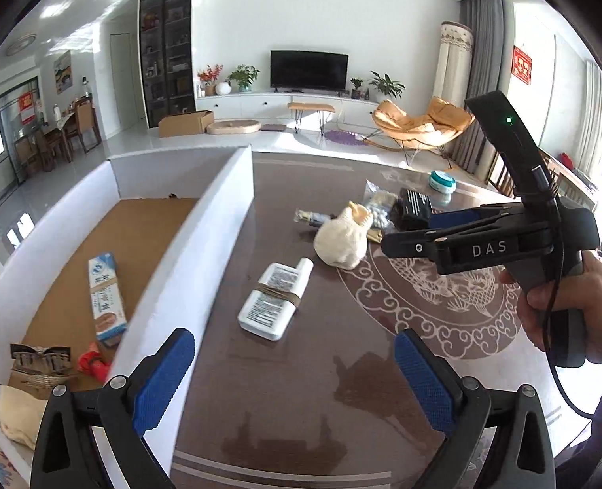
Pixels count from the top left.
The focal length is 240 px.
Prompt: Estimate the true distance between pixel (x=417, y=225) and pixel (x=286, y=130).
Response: 250.4 centimeters.

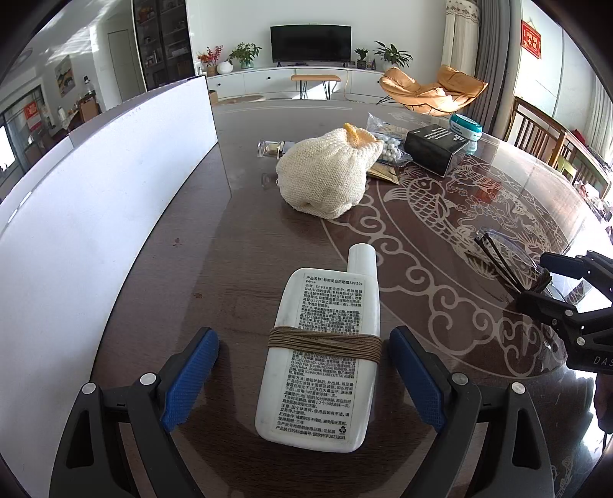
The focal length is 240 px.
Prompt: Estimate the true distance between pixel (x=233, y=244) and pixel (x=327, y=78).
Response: 251.9 centimeters.

